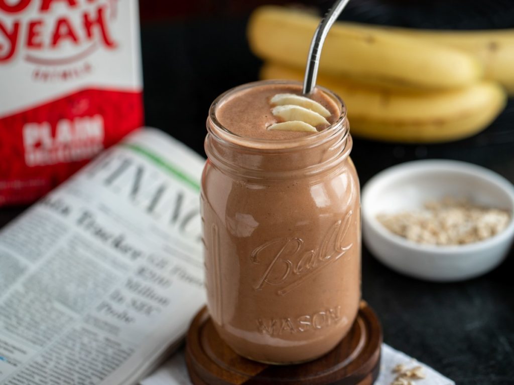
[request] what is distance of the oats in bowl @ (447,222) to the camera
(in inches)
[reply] 25.9 in
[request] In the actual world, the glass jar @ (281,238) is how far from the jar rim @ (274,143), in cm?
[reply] 4.9 cm
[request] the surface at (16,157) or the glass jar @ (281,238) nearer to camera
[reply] the glass jar @ (281,238)
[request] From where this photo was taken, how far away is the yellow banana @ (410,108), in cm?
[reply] 76.6 cm
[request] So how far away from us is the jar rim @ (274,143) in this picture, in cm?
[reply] 48.7 cm
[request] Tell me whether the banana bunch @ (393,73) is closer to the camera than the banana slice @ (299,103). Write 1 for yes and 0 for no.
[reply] 0
